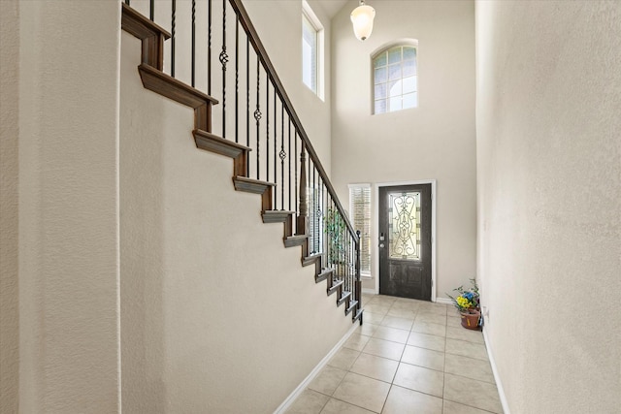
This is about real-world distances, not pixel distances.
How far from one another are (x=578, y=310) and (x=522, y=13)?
1452 millimetres

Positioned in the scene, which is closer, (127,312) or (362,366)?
(127,312)

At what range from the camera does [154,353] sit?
44.5 inches

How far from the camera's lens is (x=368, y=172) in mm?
5012

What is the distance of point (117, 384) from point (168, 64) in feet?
7.93

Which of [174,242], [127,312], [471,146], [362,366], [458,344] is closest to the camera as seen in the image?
[127,312]

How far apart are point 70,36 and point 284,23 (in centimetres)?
398

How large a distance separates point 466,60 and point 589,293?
4.74 m

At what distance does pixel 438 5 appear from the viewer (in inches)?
179

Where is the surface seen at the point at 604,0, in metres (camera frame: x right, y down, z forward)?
(0.74, -0.52, 0.69)

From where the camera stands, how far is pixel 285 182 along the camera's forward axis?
3.98 meters

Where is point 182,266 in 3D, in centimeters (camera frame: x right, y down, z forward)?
(-58, 27, 125)

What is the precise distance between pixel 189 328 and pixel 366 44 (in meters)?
5.55

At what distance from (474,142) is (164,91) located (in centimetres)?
446

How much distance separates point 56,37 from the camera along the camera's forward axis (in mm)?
668

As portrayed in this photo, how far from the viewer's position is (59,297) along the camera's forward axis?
660 millimetres

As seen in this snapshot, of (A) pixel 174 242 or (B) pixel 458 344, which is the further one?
(B) pixel 458 344

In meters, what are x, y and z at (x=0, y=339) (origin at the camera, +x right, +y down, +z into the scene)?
(-0.72, 0.31, 0.63)

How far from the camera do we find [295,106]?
429 cm

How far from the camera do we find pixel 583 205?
2.64 feet

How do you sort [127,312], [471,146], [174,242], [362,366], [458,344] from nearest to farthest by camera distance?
[127,312], [174,242], [362,366], [458,344], [471,146]

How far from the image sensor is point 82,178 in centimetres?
70

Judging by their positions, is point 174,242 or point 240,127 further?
point 240,127
